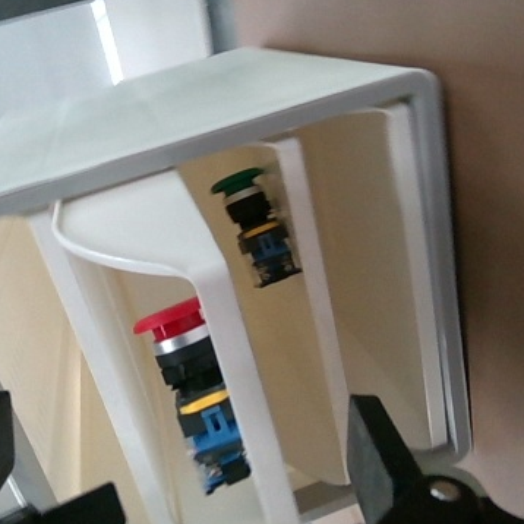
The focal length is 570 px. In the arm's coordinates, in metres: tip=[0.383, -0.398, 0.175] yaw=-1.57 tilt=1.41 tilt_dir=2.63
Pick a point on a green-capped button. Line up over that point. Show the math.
Green-capped button: at (258, 229)
Spot straight below the gripper: right of the picture
Gap right in the picture ~ -0.116 m
Gap up in the picture ~ -0.169 m
Picture right, in the arm's axes = (cos(yaw), sin(yaw)) = (cos(-1.57), sin(-1.57)) = (0.001, -1.000)
Picture up, in the arm's axes = (-sin(yaw), cos(yaw)) = (1.000, 0.001)
Move = gap right * picture right + gap up * picture up = -0.116 * (0.001, -1.000) + (-0.169) * (1.000, 0.001) = (-0.169, 0.116) m
Goal = tip + move = (0.383, -0.398) + (-0.169, 0.116) = (0.214, -0.282) m
Distance to move = sqrt((-0.169)**2 + 0.116**2) = 0.205 m
Lined up to begin with (within 0.02 m)? 0.205 >= 0.02, so no
